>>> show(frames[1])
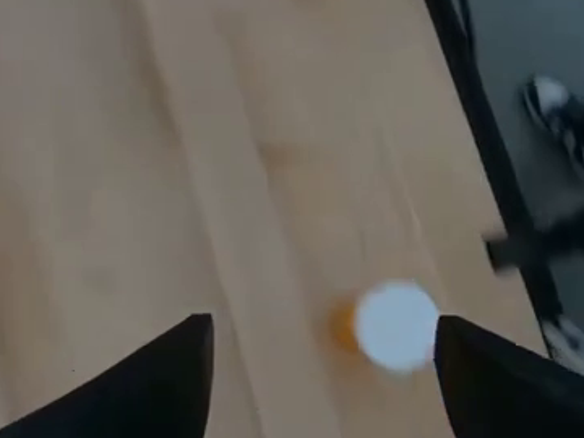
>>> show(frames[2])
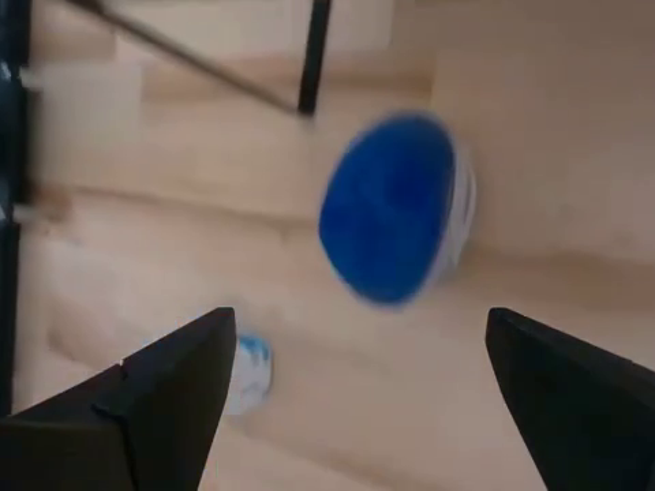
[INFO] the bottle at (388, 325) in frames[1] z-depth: 271 mm
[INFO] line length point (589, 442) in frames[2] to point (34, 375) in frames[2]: 429 mm
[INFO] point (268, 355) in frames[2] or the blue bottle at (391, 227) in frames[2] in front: The blue bottle at (391, 227) in frames[2]
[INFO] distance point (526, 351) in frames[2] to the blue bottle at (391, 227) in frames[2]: 60 mm
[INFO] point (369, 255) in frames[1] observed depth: 347 mm
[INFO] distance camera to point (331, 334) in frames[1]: 331 mm
